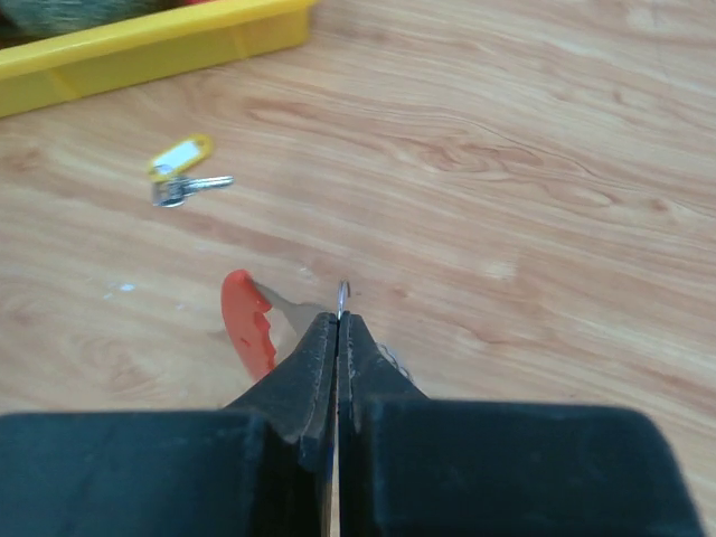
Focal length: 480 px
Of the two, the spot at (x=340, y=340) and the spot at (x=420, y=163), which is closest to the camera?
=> the spot at (x=340, y=340)
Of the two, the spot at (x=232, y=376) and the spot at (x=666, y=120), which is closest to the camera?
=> the spot at (x=232, y=376)
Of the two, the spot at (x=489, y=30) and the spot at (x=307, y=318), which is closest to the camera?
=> the spot at (x=307, y=318)
